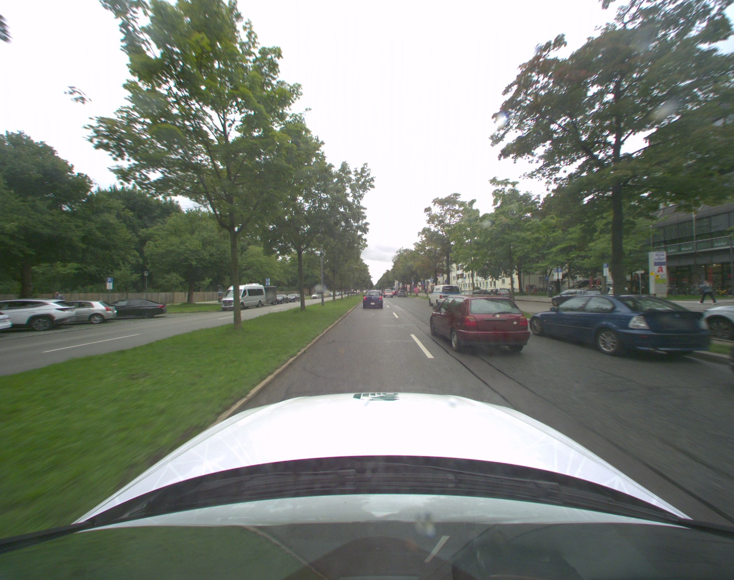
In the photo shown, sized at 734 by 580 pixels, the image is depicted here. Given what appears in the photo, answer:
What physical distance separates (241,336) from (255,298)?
83.2ft

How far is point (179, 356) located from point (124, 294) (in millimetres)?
42698

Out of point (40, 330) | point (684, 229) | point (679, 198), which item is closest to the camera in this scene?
point (679, 198)

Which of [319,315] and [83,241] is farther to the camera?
[83,241]

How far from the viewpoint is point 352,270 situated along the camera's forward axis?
1193 inches

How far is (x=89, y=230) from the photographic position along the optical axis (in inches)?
683

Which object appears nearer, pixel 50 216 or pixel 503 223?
pixel 503 223

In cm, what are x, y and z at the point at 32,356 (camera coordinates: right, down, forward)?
(-932, 184, 755)

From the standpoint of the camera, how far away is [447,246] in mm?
28068

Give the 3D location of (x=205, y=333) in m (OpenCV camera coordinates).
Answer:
(-5.37, 1.44, 8.86)

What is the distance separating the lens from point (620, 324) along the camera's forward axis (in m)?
6.10

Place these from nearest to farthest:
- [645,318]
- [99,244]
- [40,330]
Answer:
[645,318] → [40,330] → [99,244]

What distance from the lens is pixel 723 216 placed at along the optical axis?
2488 cm

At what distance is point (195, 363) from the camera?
5147 millimetres

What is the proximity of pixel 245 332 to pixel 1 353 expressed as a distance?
7.36 metres

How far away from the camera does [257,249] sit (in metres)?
70.4

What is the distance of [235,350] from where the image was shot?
20.5 ft

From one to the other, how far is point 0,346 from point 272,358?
12.2 metres

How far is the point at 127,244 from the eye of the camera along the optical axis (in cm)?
2125

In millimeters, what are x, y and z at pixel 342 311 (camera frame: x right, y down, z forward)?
(-1919, 1433, 17616)

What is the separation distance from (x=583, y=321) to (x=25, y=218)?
81.9ft

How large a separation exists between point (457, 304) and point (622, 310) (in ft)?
11.6

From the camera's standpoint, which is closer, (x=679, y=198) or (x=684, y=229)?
(x=679, y=198)
